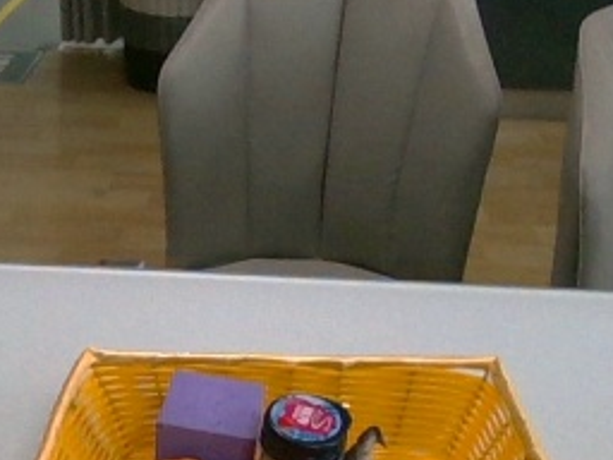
> Who's farther from the camera here, pixel <209, 77> or pixel <92, 317>? Reply in plain English.
Pixel <209, 77> is farther.
> Give me the depth of pixel <432, 264>. (in m) Reply in plain English.
It's roughly 1.194m from the lens.
> Hey, which is nearer the camera, pixel <499, 319> or pixel <434, 120>? Reply in plain English.
Pixel <499, 319> sits closer.
